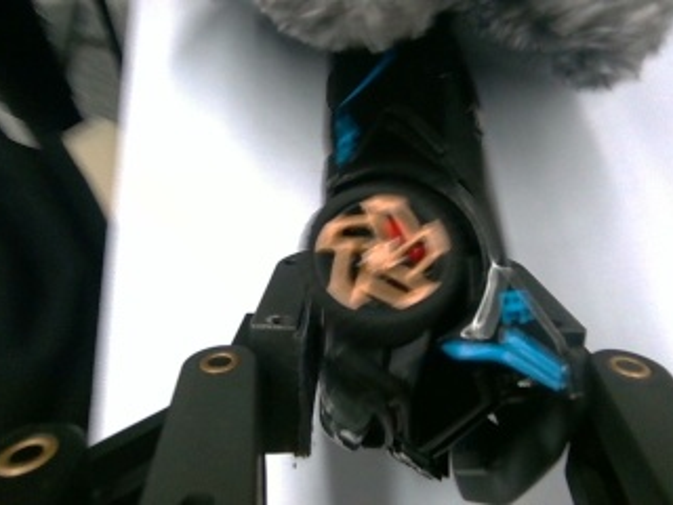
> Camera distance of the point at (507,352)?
62 millimetres
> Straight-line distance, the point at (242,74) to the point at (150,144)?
43 millimetres
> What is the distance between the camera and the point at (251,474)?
49 millimetres
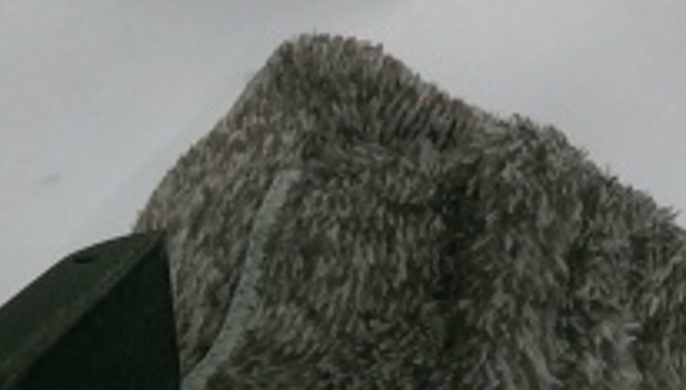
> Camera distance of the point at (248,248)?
171 millimetres
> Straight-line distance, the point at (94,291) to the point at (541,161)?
89 millimetres
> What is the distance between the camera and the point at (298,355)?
149 millimetres
